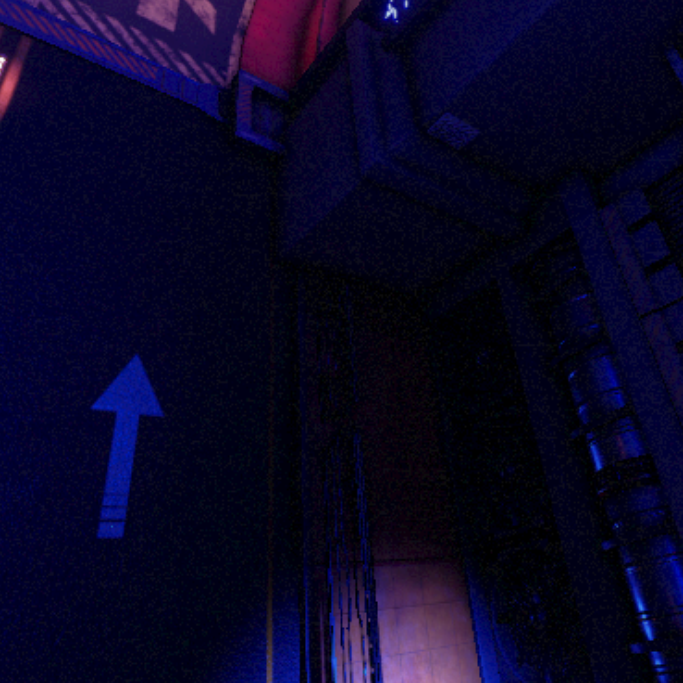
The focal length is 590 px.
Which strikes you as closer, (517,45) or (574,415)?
(517,45)

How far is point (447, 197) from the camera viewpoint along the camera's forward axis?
11603mm

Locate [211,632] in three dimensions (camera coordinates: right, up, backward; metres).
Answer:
(-1.82, -4.24, -10.25)

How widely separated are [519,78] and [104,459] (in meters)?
9.36

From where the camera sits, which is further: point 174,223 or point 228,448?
point 174,223

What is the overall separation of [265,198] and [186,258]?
289 centimetres

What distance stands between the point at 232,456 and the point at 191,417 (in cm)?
100

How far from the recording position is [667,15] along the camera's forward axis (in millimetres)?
8578

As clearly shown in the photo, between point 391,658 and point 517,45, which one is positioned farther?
point 391,658

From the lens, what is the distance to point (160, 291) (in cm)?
1199

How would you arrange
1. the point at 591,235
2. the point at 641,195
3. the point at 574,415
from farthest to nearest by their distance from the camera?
the point at 574,415, the point at 591,235, the point at 641,195

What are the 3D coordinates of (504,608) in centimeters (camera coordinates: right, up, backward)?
(343, -533, -1281)

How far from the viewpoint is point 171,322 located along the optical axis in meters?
11.9

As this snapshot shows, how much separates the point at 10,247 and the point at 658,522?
466 inches

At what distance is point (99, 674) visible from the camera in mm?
9322

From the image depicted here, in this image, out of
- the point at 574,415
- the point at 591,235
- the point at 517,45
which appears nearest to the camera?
the point at 517,45

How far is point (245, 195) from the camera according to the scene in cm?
1419

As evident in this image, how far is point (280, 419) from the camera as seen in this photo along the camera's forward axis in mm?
12344

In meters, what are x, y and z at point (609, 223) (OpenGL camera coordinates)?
(5.45, 2.40, -11.13)

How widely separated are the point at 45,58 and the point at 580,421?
13.3 meters

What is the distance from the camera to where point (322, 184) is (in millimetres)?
12748

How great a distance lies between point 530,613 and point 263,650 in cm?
502

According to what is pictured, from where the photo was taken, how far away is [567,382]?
12984 mm
